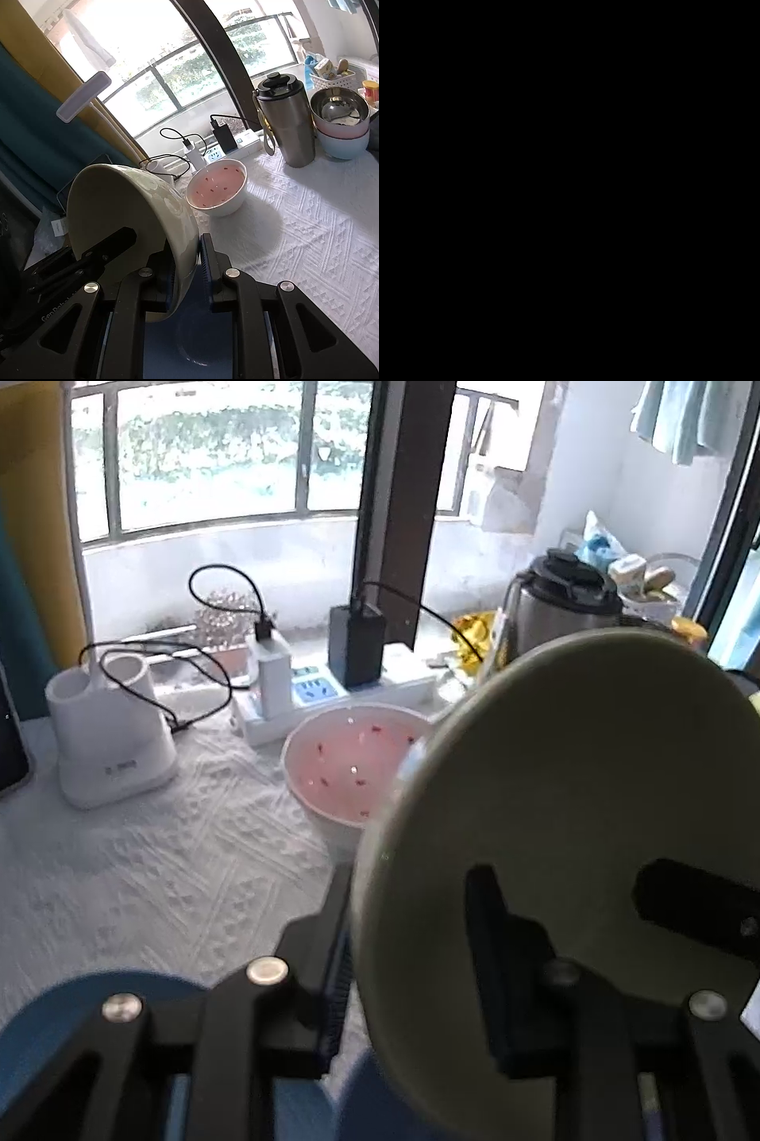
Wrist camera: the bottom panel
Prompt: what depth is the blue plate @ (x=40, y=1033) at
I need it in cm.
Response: 17.2 cm

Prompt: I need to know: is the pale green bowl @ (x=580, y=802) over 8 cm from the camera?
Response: yes

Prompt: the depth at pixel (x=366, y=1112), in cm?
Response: 14.4 cm

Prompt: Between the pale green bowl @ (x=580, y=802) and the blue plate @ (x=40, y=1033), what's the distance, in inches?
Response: 10.4 in

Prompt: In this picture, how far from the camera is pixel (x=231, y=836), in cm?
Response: 32.2 cm

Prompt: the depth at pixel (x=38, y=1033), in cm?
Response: 17.1 cm

